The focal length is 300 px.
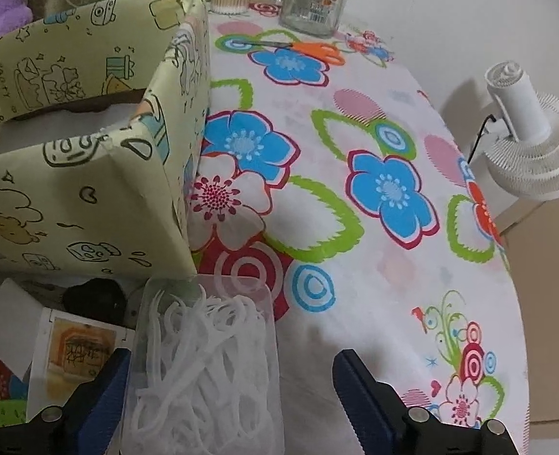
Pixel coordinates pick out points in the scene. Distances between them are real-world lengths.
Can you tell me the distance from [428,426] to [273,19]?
0.460 metres

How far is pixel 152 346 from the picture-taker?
109 millimetres

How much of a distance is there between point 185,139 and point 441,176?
22.0cm

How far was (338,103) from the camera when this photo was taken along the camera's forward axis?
0.839 feet

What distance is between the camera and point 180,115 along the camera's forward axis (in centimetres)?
10.5

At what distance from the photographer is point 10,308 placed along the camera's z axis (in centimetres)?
9.9

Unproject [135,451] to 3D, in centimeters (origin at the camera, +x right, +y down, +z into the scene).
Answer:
(-5.4, 8.6, 8.1)

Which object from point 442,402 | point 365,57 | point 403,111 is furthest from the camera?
point 365,57

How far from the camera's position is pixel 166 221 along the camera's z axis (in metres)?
0.094

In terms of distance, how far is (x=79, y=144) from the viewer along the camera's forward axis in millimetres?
63

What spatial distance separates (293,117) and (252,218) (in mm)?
104

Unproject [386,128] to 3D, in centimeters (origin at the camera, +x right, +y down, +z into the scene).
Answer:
(10.0, -9.2, 25.2)

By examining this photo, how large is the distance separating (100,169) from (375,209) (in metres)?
0.173

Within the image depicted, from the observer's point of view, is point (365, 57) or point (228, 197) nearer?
point (228, 197)

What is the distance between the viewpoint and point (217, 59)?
265mm

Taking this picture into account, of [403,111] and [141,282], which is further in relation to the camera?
[403,111]

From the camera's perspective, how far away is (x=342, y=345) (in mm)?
148
